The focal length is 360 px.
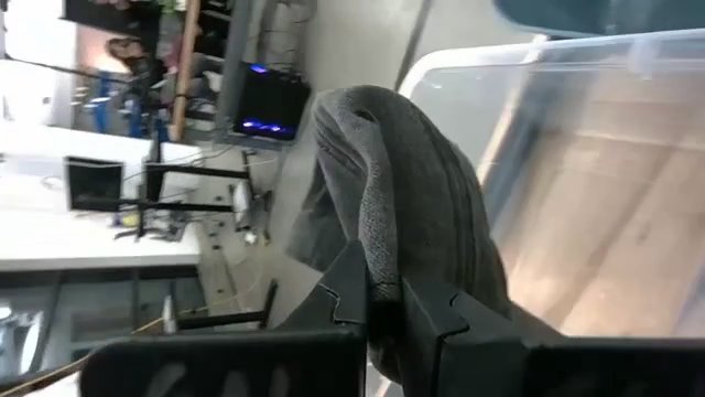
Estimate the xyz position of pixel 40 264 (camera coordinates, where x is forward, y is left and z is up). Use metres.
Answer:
(3.933, 3.513, -0.688)

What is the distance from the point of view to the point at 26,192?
396.1cm

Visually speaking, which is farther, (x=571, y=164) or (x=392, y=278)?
(x=571, y=164)

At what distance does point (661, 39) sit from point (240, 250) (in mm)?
3941

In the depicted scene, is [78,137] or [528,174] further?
[78,137]

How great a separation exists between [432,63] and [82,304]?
4.91m

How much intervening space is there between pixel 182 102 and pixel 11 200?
304.6 cm

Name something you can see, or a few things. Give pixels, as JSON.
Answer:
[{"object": "grey hat", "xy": [402, 210]}]

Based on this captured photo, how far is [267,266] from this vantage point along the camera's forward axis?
10.396 feet

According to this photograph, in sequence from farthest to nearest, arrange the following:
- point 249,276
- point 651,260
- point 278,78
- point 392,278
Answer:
point 249,276 → point 278,78 → point 651,260 → point 392,278

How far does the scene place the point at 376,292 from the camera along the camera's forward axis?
84mm

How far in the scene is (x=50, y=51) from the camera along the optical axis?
10.722 ft

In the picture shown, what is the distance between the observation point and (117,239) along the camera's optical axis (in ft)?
14.22

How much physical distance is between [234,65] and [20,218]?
3.45 m

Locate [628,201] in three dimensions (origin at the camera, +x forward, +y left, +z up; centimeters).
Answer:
(25.8, -20.0, 0.1)

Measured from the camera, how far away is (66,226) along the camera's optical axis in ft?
13.54

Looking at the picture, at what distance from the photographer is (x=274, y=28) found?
2.74 meters

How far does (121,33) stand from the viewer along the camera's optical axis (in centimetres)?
319.1
